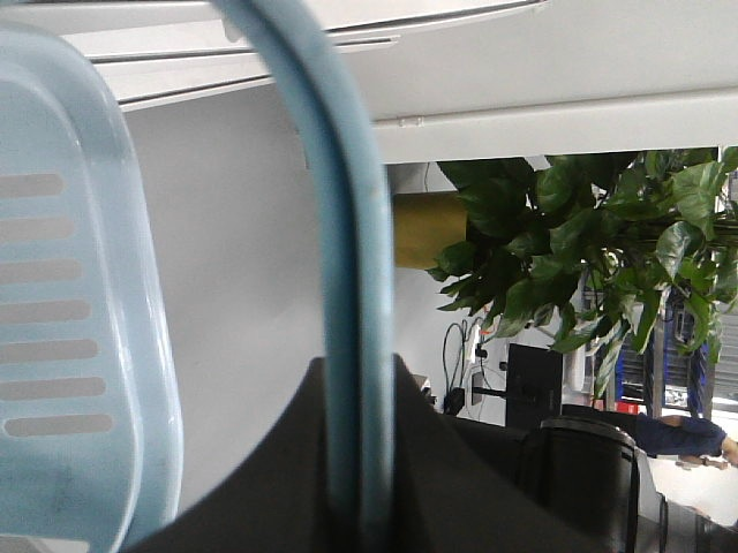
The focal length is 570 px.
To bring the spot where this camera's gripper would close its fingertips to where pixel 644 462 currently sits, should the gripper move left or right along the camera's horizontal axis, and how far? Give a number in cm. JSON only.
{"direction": "right", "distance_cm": 20.7}

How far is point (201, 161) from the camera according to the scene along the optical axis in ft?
4.16

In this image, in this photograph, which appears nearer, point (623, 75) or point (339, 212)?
point (339, 212)

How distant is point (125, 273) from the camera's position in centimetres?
22.3

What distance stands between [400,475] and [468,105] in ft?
4.65

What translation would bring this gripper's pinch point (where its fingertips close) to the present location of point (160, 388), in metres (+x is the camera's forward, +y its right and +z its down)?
(0.113, -0.080, 0.026)

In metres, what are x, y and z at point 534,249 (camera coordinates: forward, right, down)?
(1.513, 0.477, -0.011)

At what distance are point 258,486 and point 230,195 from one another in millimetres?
1329

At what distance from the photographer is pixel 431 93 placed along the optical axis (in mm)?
1436

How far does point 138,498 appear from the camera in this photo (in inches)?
8.98

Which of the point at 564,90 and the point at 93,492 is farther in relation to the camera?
the point at 564,90

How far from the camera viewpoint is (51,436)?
238 millimetres

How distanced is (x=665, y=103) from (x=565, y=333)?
0.71m

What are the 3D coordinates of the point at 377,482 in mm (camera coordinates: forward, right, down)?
(83, 3, 33)

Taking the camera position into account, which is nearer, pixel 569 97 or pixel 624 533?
pixel 624 533

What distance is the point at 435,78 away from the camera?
142.2 centimetres

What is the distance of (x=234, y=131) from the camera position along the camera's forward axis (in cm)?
136.8

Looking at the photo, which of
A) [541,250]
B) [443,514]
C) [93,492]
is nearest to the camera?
[443,514]

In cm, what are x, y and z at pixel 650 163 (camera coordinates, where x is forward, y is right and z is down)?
(145.5, 75.4, -23.1)

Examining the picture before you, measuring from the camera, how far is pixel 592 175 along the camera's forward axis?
152.2cm

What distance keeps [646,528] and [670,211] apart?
1.23m

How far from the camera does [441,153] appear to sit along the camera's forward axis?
1.37 metres

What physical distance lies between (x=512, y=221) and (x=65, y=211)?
1.49 m

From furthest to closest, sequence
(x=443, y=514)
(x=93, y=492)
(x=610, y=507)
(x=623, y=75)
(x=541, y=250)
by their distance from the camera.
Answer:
1. (x=541, y=250)
2. (x=623, y=75)
3. (x=610, y=507)
4. (x=93, y=492)
5. (x=443, y=514)

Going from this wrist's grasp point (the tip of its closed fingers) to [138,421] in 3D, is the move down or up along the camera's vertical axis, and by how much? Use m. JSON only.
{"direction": "down", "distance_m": 0.039}

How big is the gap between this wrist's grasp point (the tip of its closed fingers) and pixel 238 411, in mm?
1357

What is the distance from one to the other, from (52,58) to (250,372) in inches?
52.05
